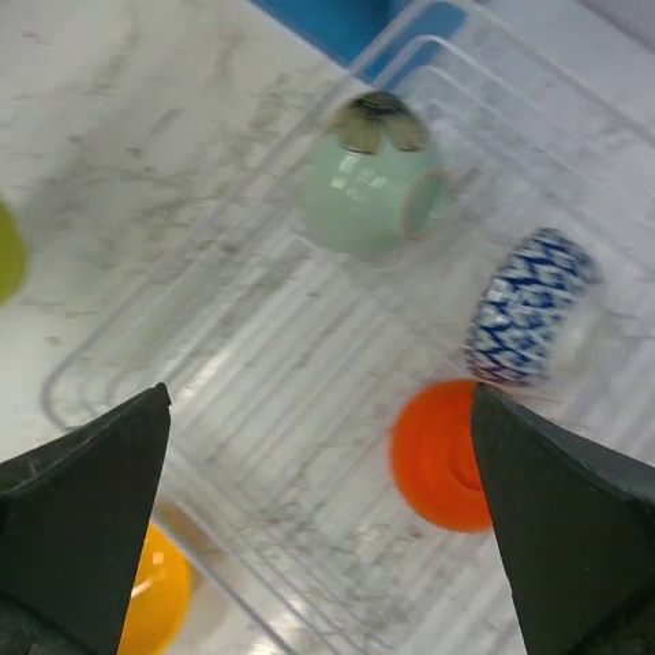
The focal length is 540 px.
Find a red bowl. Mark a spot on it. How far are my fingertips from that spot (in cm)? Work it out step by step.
Where the fingertips would meet: at (318, 403), depth ~ 14.9 cm
Red bowl: at (444, 457), depth ~ 35.0 cm
Forward = object depth - fingertip depth = 35.0 - 14.9 = 20.1 cm
Right of the fingertips ~ 8.0 cm
Down from the fingertips ~ 6.4 cm
Distance = sqrt(forward**2 + right**2 + down**2) = sqrt(20.1**2 + 8.0**2 + 6.4**2) = 22.6 cm
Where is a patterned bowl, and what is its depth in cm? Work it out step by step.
Location: (532, 307)
Edges: (509, 385), (583, 249)
Span in the image = sqrt((583 - 509)**2 + (385 - 249)**2) = 155 px
Physical span ~ 10.0 cm
Depth = focal length * physical span / span in the image = 540 * 10.0 / 155 = 34.8 cm
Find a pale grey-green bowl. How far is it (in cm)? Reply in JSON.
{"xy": [369, 184], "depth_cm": 34.5}
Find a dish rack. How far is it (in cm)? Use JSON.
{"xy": [273, 410], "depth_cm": 43.6}
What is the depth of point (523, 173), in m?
0.473
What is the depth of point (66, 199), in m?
0.479
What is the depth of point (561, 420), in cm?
42.8
